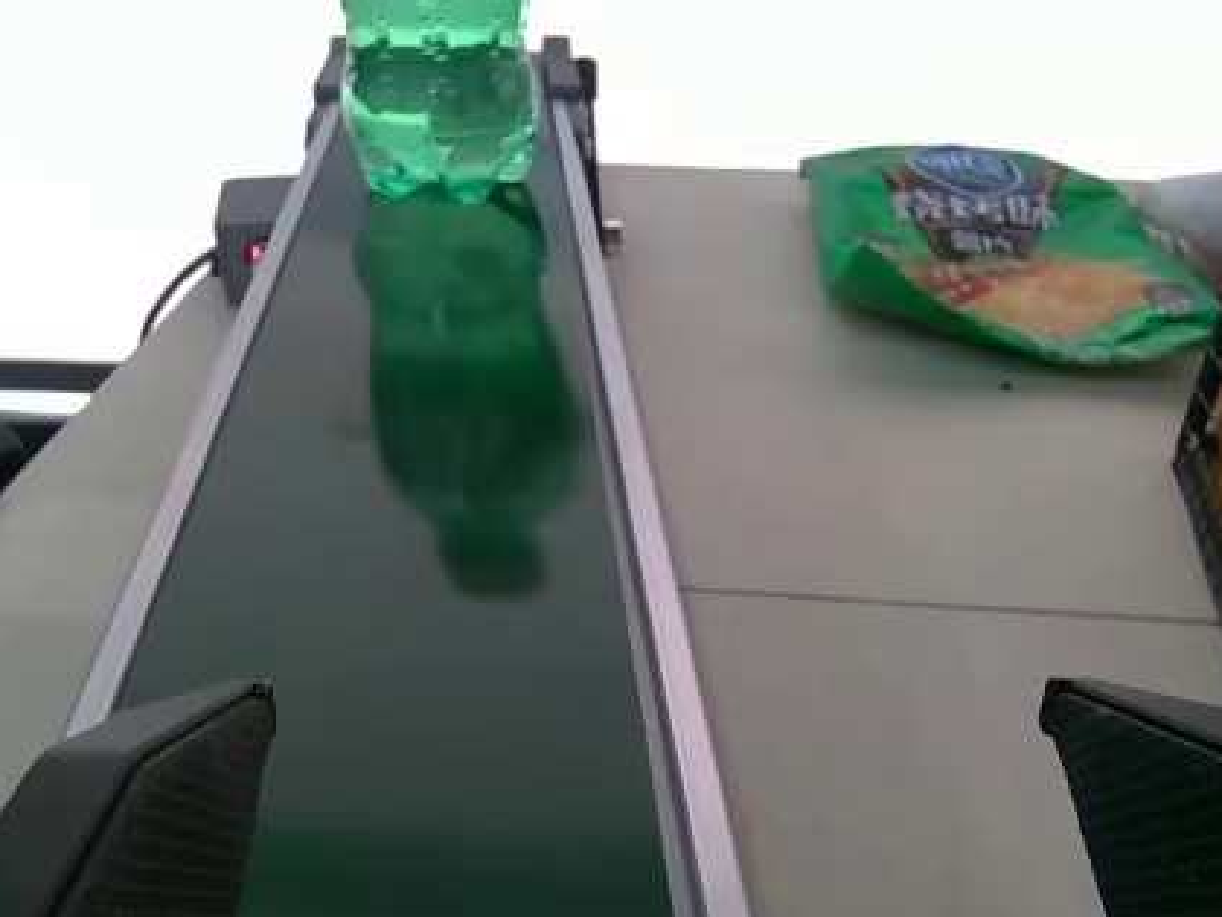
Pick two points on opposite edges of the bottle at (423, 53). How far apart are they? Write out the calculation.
Physical span ~ 5.4 cm
Endpoints: (350, 53), (522, 53)
Span in pixels = 522 - 350 = 172 px
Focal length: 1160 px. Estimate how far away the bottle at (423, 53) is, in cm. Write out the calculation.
Distance = focal length * physical span / span in pixels = 1160 * 5.4 / 172 = 36.4 cm
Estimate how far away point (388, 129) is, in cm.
36.9
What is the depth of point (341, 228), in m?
0.36
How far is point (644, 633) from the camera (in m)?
0.19
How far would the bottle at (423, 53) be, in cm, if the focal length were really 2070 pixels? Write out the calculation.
Distance = focal length * physical span / span in pixels = 2070 * 5.4 / 172 = 65.0 cm
